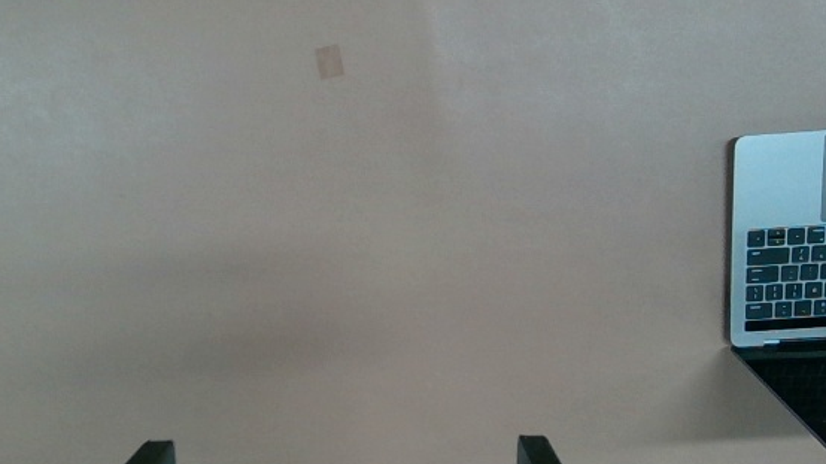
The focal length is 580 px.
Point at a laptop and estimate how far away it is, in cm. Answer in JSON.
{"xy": [793, 252], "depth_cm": 55.8}
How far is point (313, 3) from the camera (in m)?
0.546
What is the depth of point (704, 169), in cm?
55.3
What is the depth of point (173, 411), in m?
0.616
